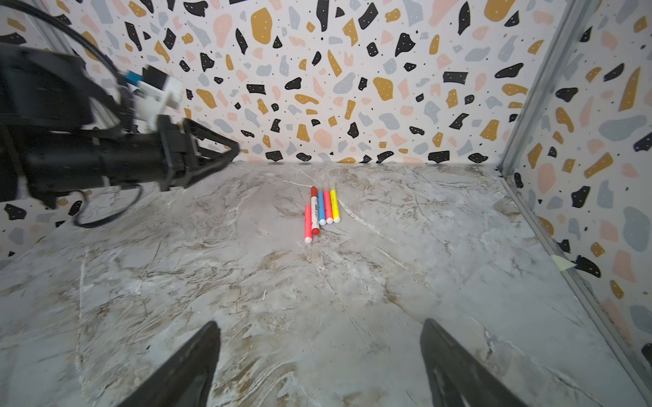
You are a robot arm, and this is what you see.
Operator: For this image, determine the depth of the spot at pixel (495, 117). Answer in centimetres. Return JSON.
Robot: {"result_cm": 56}
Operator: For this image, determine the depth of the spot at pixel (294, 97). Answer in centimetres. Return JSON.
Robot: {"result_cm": 63}
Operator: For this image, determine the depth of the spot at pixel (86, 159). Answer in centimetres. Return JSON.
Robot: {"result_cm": 23}
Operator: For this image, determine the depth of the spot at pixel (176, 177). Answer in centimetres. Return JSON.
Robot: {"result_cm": 29}
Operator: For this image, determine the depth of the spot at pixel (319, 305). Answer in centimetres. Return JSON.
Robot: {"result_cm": 37}
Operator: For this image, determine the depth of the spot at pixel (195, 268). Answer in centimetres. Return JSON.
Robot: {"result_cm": 45}
